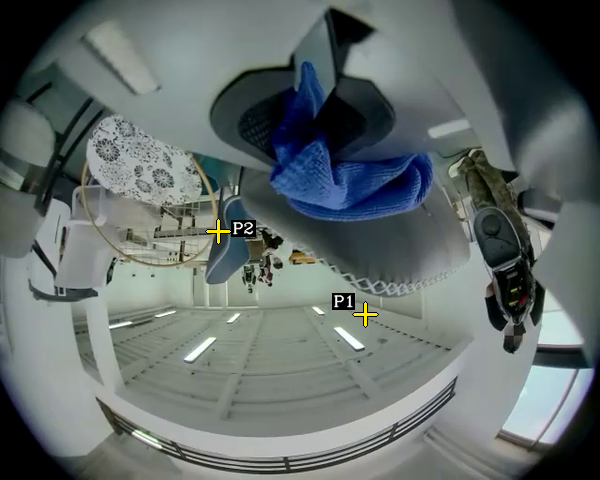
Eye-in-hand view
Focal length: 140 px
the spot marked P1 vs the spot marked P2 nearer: the spot marked P2
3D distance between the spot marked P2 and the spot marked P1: 17.8ft
